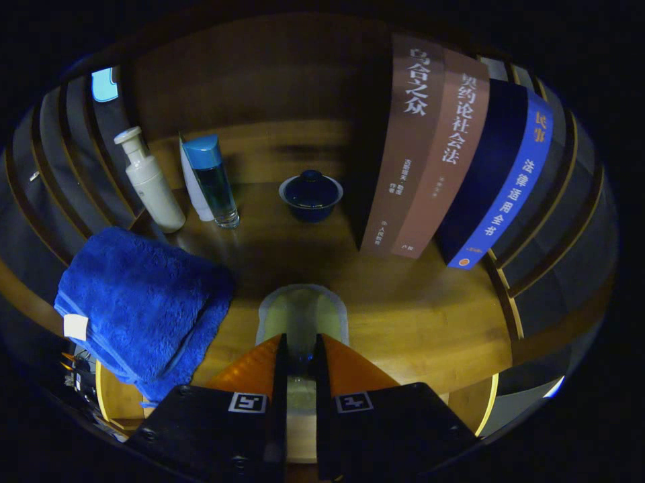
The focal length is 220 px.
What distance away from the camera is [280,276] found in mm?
224

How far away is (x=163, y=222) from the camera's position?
0.788 ft

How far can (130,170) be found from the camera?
168mm

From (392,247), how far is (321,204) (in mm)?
96

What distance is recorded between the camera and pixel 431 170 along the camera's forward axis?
0.502 ft

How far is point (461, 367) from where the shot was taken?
0.492 ft

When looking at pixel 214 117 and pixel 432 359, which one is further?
pixel 214 117

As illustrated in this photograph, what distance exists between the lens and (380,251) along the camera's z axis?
9.49 inches

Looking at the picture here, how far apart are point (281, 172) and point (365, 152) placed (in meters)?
0.13

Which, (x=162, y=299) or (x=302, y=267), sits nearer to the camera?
(x=162, y=299)

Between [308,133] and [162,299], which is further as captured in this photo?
[308,133]

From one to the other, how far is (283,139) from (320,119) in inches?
2.46

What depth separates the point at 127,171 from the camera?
16.8 centimetres

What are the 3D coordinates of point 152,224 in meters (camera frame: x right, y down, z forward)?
(-0.262, -0.034, 0.268)

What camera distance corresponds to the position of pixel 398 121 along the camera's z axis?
0.13 metres

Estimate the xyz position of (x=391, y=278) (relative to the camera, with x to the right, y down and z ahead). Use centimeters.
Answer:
(7.5, 4.5, 22.7)

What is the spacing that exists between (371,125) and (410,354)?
1.029 feet

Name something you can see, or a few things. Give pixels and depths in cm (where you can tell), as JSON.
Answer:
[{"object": "counter", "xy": [405, 315], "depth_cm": 19.6}, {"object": "blue lidded cup", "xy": [310, 194], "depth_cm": 24.1}, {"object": "blue book", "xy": [512, 181]}, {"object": "folded blue towel", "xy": [143, 306], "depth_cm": 12.2}, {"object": "brown book", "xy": [405, 148], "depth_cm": 14.3}]
